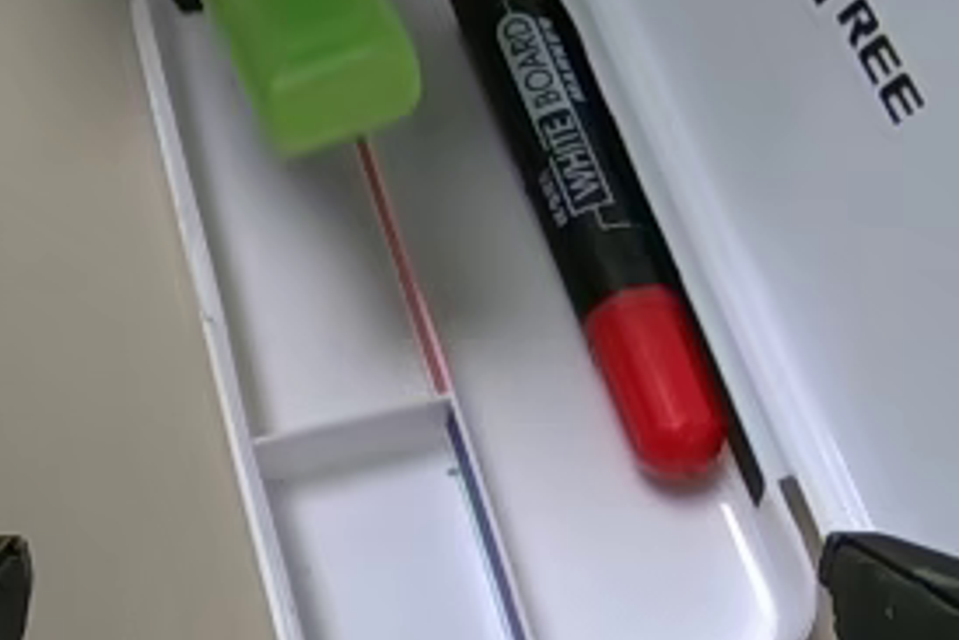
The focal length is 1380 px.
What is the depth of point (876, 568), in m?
0.111
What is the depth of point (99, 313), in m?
0.270
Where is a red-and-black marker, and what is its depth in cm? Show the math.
Location: (519, 33)
Edge pixels: (548, 227), (642, 189)
Apparent size = sqrt((642 - 548)**2 + (227 - 189)**2) = 101 px
Physical size ~ 1.9 cm
Depth = focal length * physical size / apparent size = 1380 * 1.9 / 101 = 26.0 cm
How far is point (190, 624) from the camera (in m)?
0.241
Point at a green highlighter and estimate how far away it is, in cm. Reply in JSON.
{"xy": [299, 8], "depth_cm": 21.4}
